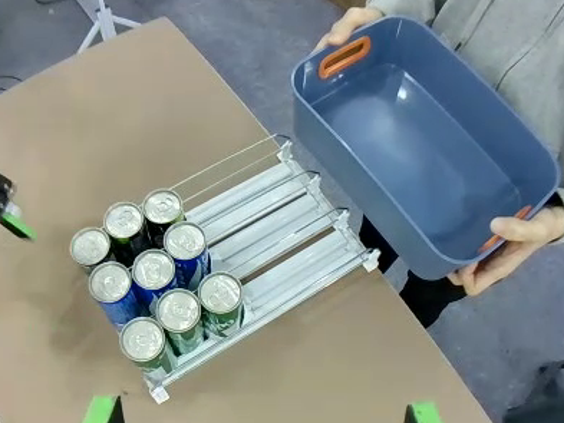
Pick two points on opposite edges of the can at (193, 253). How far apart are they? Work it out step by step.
Actual span ≈ 4.1 cm
Edge pixels: (175, 261), (207, 248)
Span in the image = sqrt((207 - 175)^2 + (261 - 248)^2) = 35 px
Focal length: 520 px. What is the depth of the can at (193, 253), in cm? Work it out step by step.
Distance = focal length * actual span / span in the image = 520 * 4.1 / 35 = 60.9 cm
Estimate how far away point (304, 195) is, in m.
0.80
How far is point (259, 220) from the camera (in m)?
0.78
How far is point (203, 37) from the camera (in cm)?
208.9
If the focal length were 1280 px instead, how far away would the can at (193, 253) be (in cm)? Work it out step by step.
Distance = focal length * actual span / span in the image = 1280 * 4.1 / 35 = 149.9 cm
